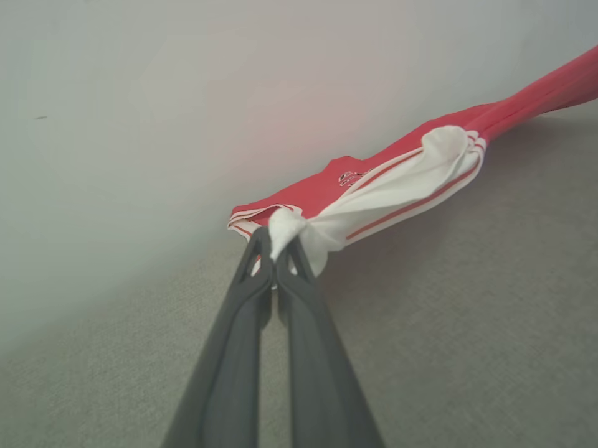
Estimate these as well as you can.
Q: Does the spot at pixel column 469, row 356 sit beyond the 10 cm mark from the camera?
a: No
b: Yes
A: b
Q: Length of the straight line joining the spot at pixel column 585, row 148 and the spot at pixel column 503, row 335?
a: 26 cm
b: 7 cm
c: 14 cm
d: 51 cm
A: a
Q: depth from camera for the spot at pixel column 287, row 110
a: 65 cm
b: 44 cm
A: b
